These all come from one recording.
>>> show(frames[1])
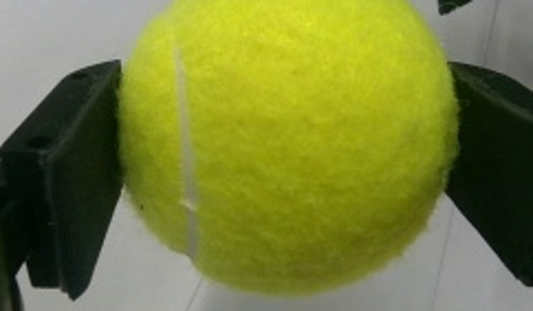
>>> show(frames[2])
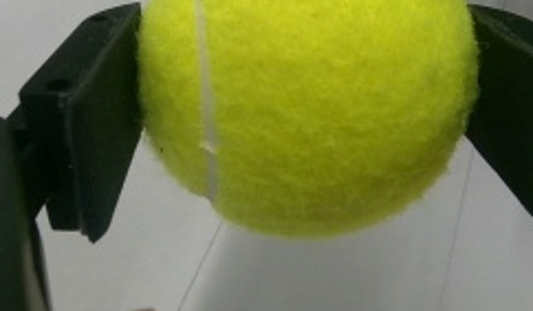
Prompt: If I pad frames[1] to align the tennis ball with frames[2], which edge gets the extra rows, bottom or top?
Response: bottom

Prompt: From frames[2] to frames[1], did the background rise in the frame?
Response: no

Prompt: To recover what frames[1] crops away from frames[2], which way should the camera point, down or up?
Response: down

